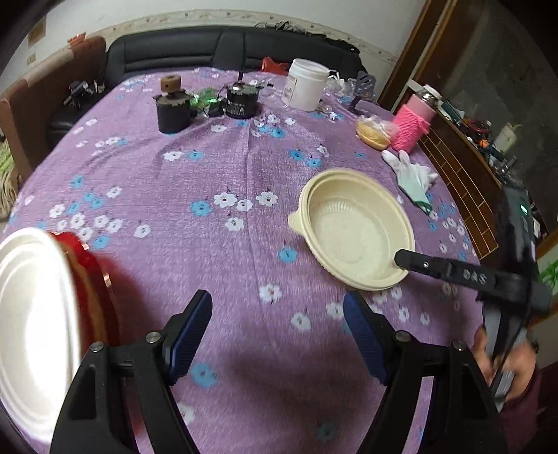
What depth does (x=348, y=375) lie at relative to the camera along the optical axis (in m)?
0.169

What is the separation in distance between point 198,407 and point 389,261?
242 mm

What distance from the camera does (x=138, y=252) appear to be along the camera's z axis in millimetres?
185

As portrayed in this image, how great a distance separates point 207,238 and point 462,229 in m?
0.483

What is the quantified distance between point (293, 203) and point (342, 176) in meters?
0.070

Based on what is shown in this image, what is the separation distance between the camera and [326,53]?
100.8cm

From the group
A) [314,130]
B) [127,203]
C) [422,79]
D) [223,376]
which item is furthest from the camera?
[422,79]

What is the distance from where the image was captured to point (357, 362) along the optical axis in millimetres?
178

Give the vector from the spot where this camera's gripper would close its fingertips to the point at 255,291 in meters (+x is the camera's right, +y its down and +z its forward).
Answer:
(-0.021, 0.018, 0.066)

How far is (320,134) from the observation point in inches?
14.23

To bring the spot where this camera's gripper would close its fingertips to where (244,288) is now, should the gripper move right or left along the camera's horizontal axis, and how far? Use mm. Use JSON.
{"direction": "left", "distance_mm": 31}

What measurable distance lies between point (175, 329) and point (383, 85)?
2060 millimetres

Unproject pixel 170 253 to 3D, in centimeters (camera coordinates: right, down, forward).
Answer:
(-10.7, 1.8, 19.4)

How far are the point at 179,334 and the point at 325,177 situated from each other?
0.643 feet

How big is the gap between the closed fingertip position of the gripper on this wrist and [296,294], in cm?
8.0

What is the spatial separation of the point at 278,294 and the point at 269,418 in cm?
12.0

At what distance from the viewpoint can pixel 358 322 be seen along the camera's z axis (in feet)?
0.315

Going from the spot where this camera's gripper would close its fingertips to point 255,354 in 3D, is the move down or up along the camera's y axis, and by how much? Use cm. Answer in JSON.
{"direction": "down", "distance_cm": 6.8}

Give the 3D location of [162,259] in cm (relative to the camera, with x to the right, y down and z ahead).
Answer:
(-11.4, 2.4, 18.9)

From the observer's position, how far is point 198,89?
0.383 metres

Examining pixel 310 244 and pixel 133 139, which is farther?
pixel 133 139

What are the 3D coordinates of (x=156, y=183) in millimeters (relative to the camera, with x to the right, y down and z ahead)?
(-152, -64, 231)

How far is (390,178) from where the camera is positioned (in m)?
0.343

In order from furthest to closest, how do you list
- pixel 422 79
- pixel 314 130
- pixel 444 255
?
pixel 422 79 → pixel 314 130 → pixel 444 255

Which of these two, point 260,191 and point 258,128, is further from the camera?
point 258,128

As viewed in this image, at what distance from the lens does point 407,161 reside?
370 mm

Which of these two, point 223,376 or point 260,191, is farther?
point 260,191
